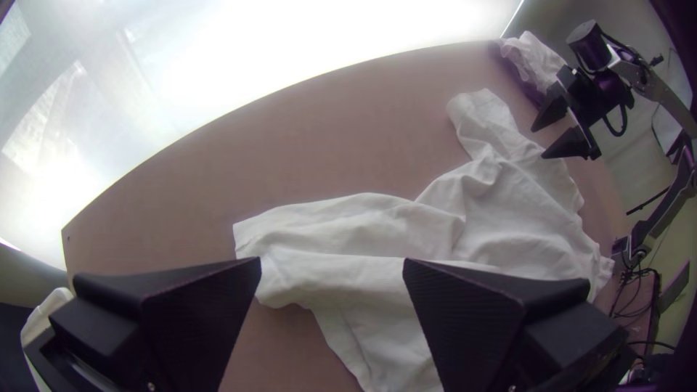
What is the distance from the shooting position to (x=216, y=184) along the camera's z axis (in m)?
0.279

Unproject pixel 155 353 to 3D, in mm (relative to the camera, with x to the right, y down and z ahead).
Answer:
(-41, 36, 40)

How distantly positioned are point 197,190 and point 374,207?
209 millimetres

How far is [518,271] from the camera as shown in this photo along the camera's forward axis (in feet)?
0.767

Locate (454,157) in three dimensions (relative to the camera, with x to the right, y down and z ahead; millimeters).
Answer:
(175, -62, 322)

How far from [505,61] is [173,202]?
0.703 metres

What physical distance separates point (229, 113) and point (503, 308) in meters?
0.360

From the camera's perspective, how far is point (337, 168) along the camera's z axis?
0.981 ft

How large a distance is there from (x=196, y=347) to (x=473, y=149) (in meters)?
0.392

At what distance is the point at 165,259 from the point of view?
0.242 metres

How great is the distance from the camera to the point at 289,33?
379 mm

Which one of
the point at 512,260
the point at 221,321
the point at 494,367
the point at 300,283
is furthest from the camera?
the point at 512,260

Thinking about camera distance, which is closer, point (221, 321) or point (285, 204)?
point (221, 321)

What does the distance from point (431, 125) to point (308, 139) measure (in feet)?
0.598

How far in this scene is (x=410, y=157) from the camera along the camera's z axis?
31.3cm

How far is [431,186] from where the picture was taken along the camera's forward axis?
29.4cm

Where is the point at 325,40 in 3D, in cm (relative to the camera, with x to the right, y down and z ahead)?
(-1.0, -29.7, 39.5)

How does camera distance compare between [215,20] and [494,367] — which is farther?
[215,20]

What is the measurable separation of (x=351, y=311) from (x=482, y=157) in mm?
274

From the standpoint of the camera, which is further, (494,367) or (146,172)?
(146,172)

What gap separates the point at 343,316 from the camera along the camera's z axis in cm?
23.9

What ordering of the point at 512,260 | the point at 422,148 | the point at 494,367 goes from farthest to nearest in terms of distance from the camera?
the point at 422,148
the point at 512,260
the point at 494,367

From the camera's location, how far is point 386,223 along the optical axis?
0.810ft
